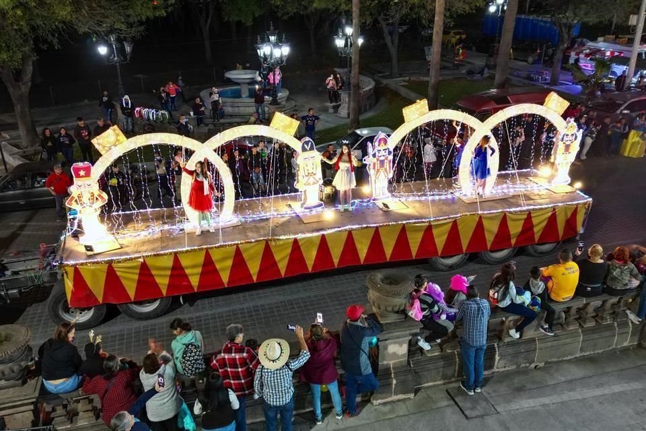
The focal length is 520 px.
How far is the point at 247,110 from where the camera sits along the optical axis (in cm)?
2375

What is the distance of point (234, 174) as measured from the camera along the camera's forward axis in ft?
53.9

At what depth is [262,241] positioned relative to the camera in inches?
433

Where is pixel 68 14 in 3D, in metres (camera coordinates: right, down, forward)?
(-8.13, -6.41, 16.59)

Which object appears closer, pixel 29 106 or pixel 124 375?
pixel 124 375

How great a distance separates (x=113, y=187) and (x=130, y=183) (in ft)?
1.69

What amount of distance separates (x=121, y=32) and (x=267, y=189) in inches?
387

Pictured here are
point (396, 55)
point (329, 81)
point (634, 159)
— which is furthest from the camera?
point (396, 55)

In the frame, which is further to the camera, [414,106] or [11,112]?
[11,112]

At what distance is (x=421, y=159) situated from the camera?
59.5 ft

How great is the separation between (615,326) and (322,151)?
34.8 ft

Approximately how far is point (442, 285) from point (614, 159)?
38.1 feet

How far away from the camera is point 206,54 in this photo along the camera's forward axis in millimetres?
36500

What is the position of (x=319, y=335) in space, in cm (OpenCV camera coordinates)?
(-5, 161, 699)

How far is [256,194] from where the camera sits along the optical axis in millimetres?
16266

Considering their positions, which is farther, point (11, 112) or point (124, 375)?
point (11, 112)

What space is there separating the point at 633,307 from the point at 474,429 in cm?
398

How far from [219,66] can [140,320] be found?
29059 millimetres

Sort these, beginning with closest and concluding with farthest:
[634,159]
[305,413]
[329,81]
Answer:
[305,413] < [634,159] < [329,81]

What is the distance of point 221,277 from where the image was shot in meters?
11.0

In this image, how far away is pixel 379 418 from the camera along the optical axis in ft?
25.7

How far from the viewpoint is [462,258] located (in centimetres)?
1250

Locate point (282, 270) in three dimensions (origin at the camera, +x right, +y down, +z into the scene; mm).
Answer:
(-893, 1203, 11398)
